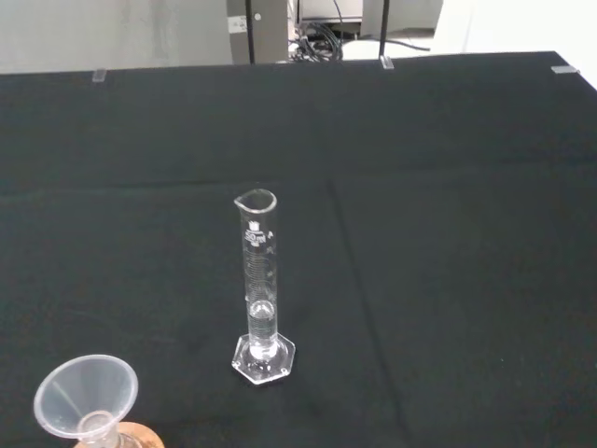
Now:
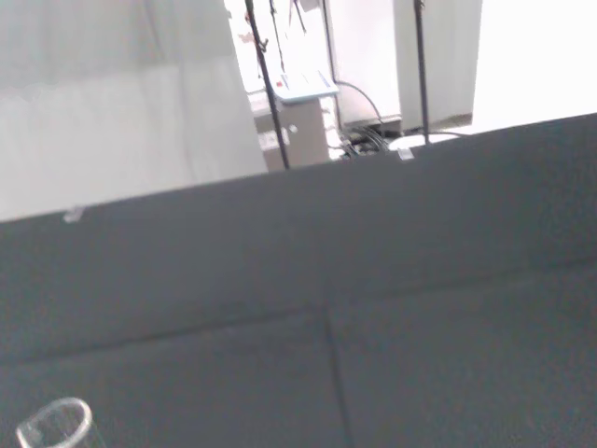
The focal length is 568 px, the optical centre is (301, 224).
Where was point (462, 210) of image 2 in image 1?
[432, 116]
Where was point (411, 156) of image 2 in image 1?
[392, 66]
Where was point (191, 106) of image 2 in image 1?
out of view
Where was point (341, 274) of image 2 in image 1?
[342, 155]
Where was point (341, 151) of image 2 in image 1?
[296, 45]
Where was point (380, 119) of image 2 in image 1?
[340, 19]
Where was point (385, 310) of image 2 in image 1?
[376, 183]
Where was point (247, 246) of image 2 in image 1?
[265, 125]
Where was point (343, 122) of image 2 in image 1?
[302, 16]
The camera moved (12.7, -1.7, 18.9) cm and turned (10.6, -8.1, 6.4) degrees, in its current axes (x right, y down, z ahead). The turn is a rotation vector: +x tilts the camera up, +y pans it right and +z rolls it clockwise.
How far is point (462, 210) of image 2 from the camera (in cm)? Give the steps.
Match in image 1: (432, 116)
Lens distortion: small
Corrected for the turn = (432, 116) rotated by (-10.6, 8.1, -6.4) degrees = (509, 201)
Parallax in x = 509 - 462 = 47 px
Pixels from centre = 509 - 301 = 208 px
Depth = (focal length * move right - pixels from centre * move ahead) / parallax = (568 * 12.7 - 208 * 18.9) / 47 = (7213.6 - 3931.2) / 47 = 3282.4 / 47 = 69.8 cm
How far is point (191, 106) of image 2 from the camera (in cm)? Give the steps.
Match in image 1: out of view, so can't triangulate
Depth by eye ~ 186.0 cm
